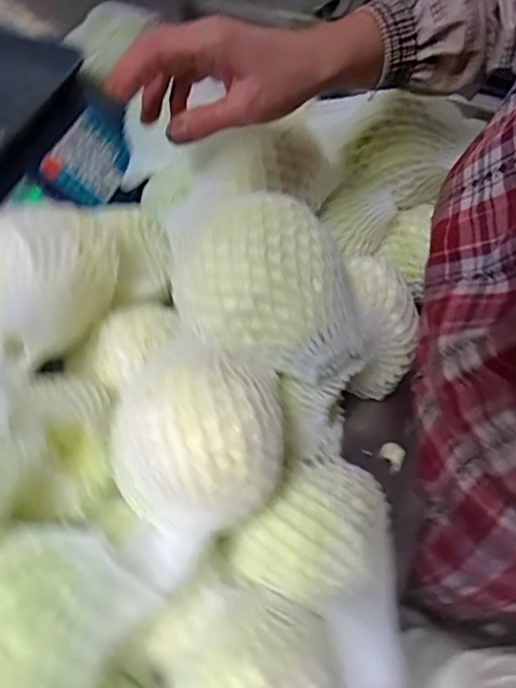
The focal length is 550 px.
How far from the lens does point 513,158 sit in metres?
0.292

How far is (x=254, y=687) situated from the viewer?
0.335 metres

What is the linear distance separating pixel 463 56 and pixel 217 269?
237mm

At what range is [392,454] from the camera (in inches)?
21.01

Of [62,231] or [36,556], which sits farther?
[62,231]

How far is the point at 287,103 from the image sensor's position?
0.381 m

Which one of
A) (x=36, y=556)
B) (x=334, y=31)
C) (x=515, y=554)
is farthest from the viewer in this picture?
(x=515, y=554)

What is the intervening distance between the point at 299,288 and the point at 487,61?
0.221m

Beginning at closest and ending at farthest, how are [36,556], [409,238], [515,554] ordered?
1. [36,556]
2. [515,554]
3. [409,238]

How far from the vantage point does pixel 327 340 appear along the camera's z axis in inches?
16.96

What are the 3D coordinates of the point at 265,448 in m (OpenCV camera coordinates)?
(0.005, 0.070, 0.369)

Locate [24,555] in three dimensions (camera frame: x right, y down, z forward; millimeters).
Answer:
(-137, 124, 323)

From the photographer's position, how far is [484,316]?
11.46 inches

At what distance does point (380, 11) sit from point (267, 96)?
0.350 feet

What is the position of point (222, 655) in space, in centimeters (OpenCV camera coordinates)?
(-2.2, 19.9, 35.2)

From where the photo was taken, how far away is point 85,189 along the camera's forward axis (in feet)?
2.114

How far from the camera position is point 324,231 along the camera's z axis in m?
0.447

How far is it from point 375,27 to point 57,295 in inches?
11.93

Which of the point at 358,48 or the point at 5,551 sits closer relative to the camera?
the point at 5,551

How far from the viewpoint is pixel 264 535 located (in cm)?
40.5

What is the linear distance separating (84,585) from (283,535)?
0.475ft

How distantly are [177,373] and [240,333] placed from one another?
6.0cm
